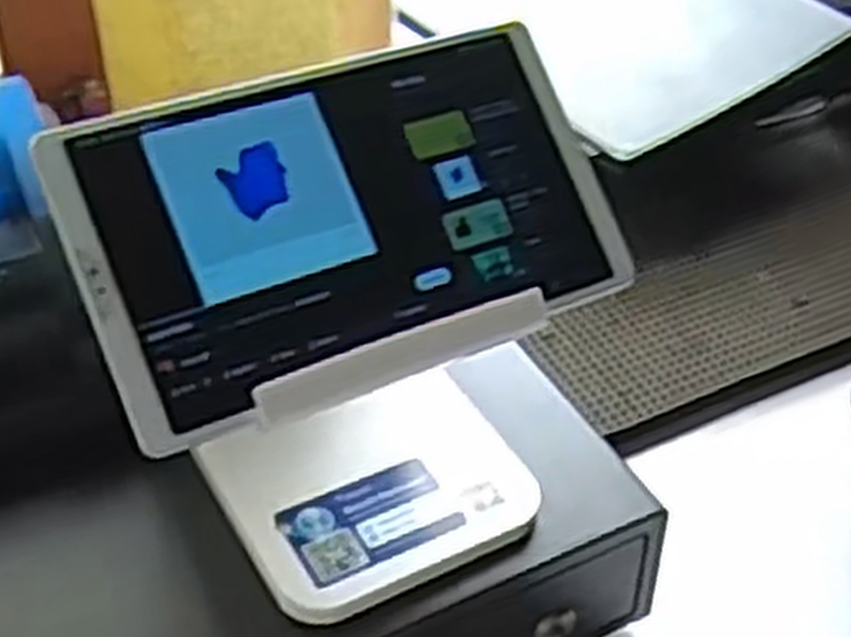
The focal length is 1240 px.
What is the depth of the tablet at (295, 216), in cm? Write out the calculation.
Edge pixels: (82, 304), (573, 133)
Real size ≈ 20.0 cm
Size in the image = sqrt((573 - 82)^2 + (304 - 133)^2) = 520 px
Depth = focal length * real size / size in the image = 1240 * 20.0 / 520 = 47.7 cm
